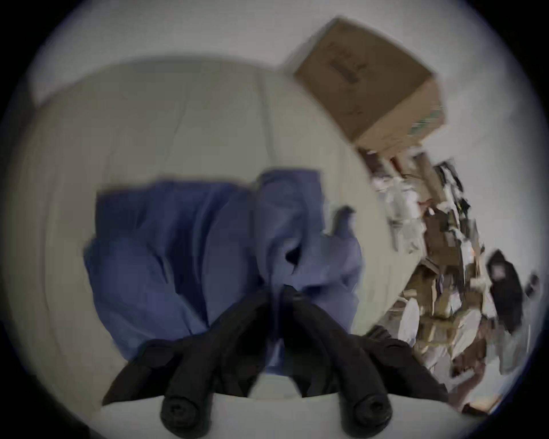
How much farther from the viewer is the surface at 343,140 than the surface at 214,95, in cm? Just the number.
Answer:
21.5
Let me know the depth of the surface at 245,180. Use cm. Just the number.
Answer:
26.5
Q: distance between the surface at 343,140 and the surface at 153,255, in cm? Just the number.
Answer:
63.0
Tell me whether the surface at 153,255 is closer to the camera than the surface at 413,268. True or false?
Answer:
True.
how far away is the surface at 250,84 from the surface at 245,180
Use cm. Just the number.
Answer:
36.7
depth from camera for the surface at 192,169
Use cm. Just the number.
Answer:
22.6
What's the distance to the surface at 250,84 from the camera position, in cm? Just the number.
Answer:
37.8
